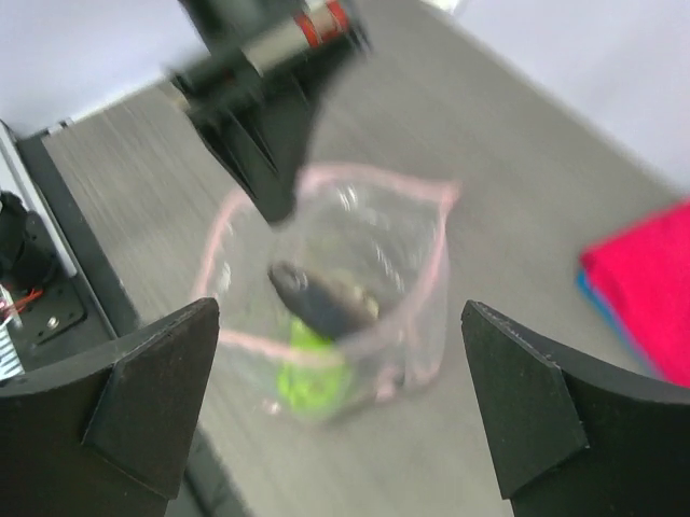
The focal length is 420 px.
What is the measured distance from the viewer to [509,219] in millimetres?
581

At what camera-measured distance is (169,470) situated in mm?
110

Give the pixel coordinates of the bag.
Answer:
(335, 282)

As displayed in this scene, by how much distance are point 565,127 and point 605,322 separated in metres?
0.314

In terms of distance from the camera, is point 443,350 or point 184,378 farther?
point 443,350

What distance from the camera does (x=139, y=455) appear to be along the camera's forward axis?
0.093 m

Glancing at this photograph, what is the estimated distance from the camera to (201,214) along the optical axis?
0.590 metres

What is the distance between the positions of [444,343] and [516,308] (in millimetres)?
104

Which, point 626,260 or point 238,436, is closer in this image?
point 238,436

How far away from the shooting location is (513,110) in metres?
0.667

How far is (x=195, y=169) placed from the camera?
2.050 ft

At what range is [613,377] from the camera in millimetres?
80

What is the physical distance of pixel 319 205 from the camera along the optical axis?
595mm

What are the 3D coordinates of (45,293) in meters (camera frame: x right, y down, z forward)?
(-0.385, 0.045, 0.534)

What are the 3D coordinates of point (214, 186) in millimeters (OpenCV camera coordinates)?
(-193, -103, 612)

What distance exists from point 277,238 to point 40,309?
30.9 cm

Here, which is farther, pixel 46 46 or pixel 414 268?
pixel 46 46

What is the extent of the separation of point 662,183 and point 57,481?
0.747 metres
